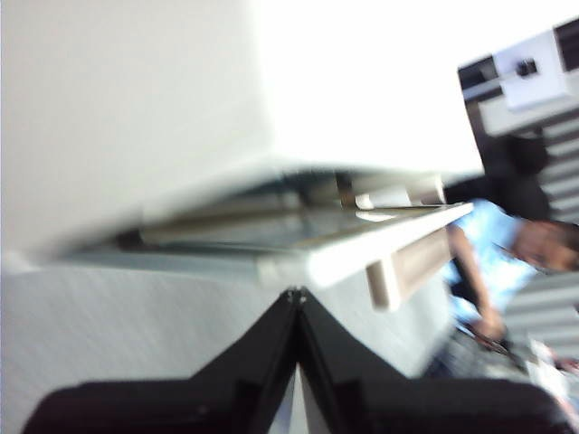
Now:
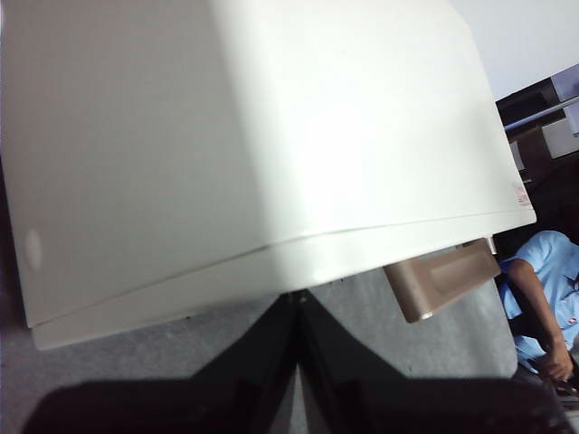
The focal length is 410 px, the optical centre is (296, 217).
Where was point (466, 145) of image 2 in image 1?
[434, 67]
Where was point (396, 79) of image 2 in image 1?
out of view
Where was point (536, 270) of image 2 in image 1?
[470, 235]
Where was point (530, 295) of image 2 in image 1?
[464, 257]
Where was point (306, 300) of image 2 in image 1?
on the gripper
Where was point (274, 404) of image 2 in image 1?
on the gripper
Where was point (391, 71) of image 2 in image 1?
out of view
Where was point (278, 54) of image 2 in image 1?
out of view
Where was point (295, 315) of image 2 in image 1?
on the gripper
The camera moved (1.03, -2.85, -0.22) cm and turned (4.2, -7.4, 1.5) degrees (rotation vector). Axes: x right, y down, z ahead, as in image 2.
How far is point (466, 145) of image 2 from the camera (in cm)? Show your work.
Same point in image 1: (434, 67)
Lens distortion: small
With the camera's turn undone = (434, 67) rotated by (-4.2, 7.4, -1.5) degrees = (488, 89)
Shift in y = 89 - 145 = -56 px
Pixels from centre = 89 - 217 = -128 px
Depth = (focal length · move down - pixels from centre · move ahead) / shift = (410 · (-2.85) - (-128) · (-0.22)) / (-56) = (-1168.5 - 28.16) / (-56) = -1196.66 / (-56) = 21.4 cm
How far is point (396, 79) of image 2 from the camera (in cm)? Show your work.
Same point in image 1: out of view, so can't triangulate
Depth by eye ≈ 16.5 cm
